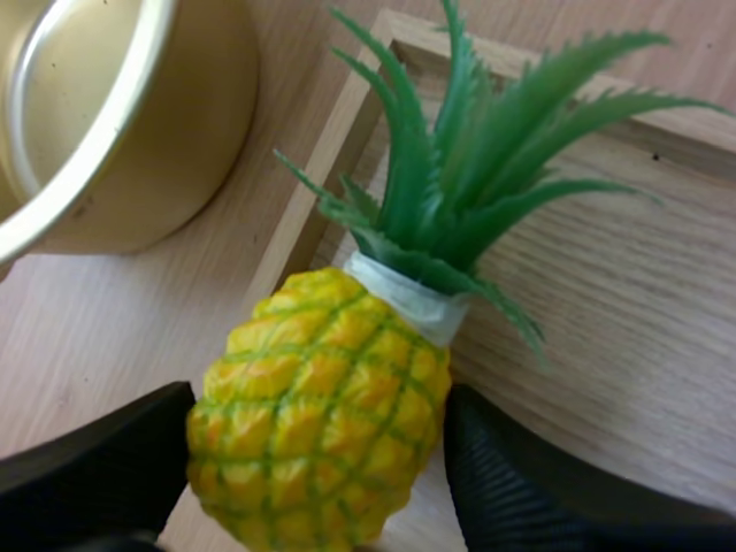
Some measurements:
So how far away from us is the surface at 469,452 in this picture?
Around 4 in.
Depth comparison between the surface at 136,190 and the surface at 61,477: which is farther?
Looks like the surface at 136,190.
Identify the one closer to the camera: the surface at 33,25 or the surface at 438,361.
Pretty sure it's the surface at 438,361.
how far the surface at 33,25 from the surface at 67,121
Close to 2 in.
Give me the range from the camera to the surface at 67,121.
Around 7 in.
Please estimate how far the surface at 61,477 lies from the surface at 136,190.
Somewhere around 3 in.
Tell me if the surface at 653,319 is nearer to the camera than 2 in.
Nope
